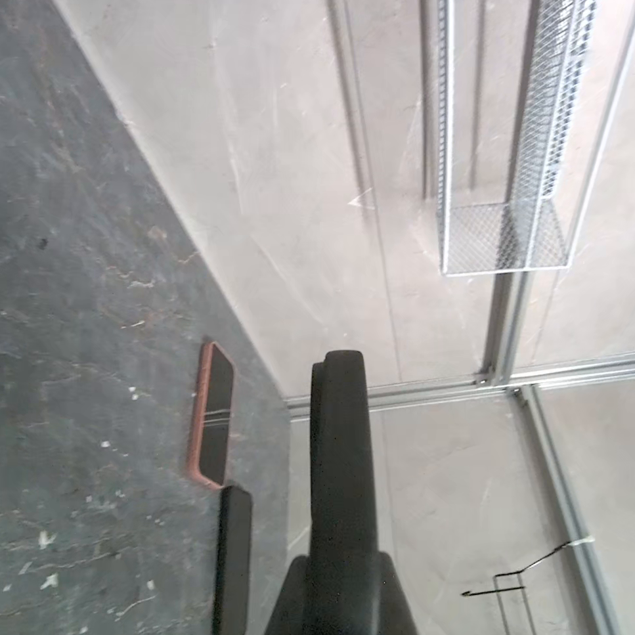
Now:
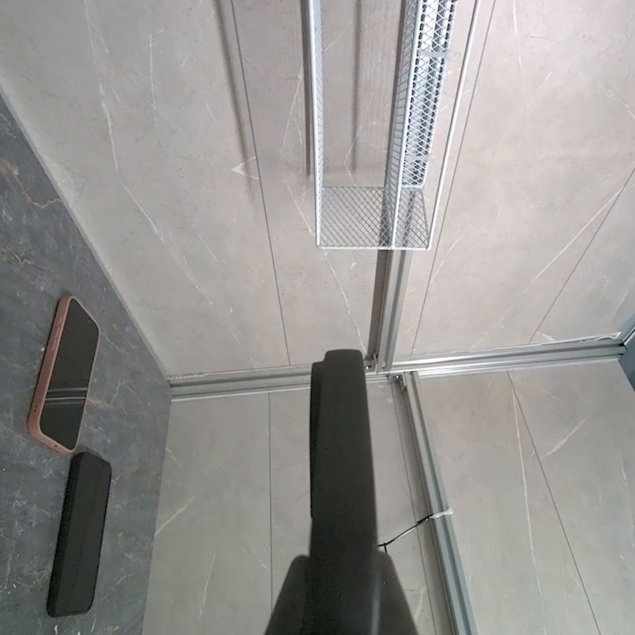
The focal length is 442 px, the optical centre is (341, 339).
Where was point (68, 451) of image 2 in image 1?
[219, 486]
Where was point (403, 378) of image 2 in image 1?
[523, 391]
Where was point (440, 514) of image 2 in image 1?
[580, 541]
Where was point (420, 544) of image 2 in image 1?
[558, 574]
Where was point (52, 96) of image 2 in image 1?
[189, 160]
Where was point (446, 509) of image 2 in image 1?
[586, 536]
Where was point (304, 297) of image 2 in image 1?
[417, 317]
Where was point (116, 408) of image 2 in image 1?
[250, 438]
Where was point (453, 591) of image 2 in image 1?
[602, 627]
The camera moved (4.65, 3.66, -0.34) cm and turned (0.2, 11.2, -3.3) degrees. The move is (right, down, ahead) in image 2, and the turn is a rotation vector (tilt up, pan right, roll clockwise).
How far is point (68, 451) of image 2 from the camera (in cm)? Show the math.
Same point in image 1: (219, 486)
Lens distortion: small, but non-square pixels can throw off triangulation
Depth by eye: about 46.4 cm
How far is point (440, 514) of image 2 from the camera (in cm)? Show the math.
Same point in image 1: (580, 541)
Lens distortion: small, but non-square pixels can throw off triangulation
Depth by eye: about 76.1 cm
